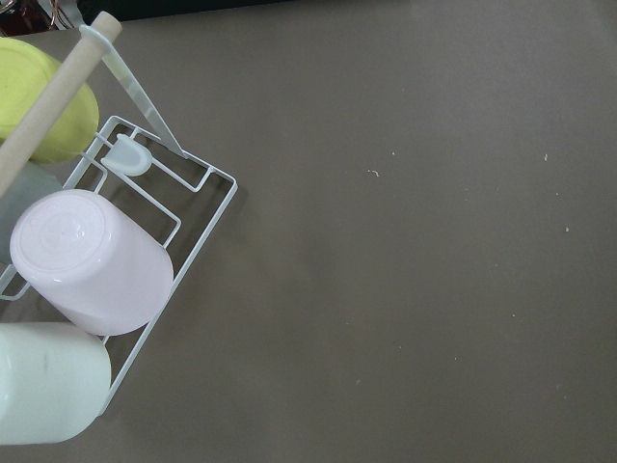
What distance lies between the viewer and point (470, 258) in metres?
0.405

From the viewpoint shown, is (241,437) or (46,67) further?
(241,437)

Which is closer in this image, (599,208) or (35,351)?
(35,351)

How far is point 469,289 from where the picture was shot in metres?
0.399

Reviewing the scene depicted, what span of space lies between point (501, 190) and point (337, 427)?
0.259m

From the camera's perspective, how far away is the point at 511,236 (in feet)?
1.345

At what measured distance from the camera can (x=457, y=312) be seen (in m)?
0.395

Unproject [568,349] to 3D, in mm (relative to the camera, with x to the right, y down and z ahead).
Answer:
(227, 101, 391)

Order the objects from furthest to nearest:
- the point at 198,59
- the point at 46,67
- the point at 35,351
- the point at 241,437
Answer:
the point at 198,59 > the point at 241,437 > the point at 46,67 > the point at 35,351

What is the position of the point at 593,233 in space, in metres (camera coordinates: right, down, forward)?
(0.263, 0.000, 0.413)

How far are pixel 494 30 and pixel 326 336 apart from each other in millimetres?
348

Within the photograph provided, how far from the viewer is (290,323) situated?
0.389 meters

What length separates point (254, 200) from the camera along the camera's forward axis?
410 mm

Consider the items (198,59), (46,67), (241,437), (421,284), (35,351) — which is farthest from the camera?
(198,59)

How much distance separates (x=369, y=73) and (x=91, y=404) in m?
0.365

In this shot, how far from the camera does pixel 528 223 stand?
413mm

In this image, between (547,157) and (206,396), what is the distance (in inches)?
14.93

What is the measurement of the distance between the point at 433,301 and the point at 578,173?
0.623ft

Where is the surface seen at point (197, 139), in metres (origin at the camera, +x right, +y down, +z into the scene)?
(-0.105, -0.089, 0.421)

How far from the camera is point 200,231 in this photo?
402mm

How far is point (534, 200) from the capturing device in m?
0.418

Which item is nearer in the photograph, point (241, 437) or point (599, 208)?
point (241, 437)

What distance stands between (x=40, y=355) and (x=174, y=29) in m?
0.336
